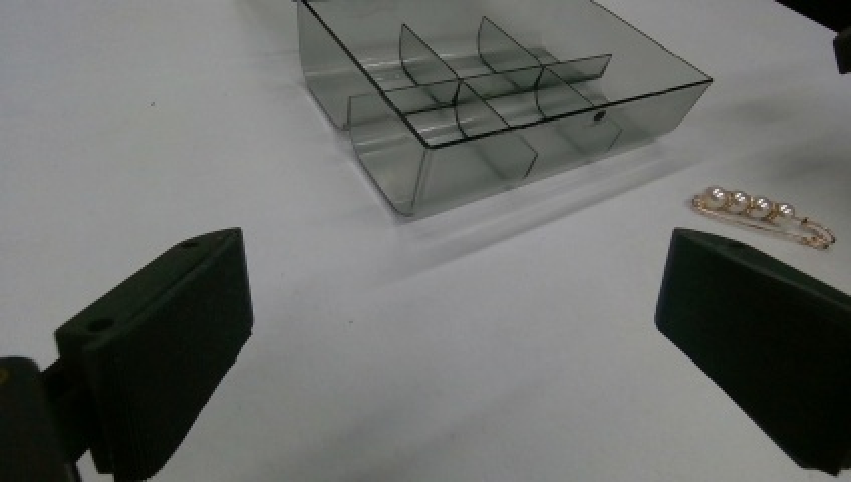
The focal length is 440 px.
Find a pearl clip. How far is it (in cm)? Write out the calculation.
Pixel: (731, 205)
Edges: (760, 230), (770, 199)
Apparent size = √((770 - 760)² + (230 - 199)²) = 33 px
Real size ≈ 1.7 cm
Distance = focal length · real size / apparent size = 440 · 1.7 / 33 = 22.7 cm
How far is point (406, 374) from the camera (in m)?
0.145
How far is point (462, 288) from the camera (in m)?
0.172
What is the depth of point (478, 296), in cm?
17.1
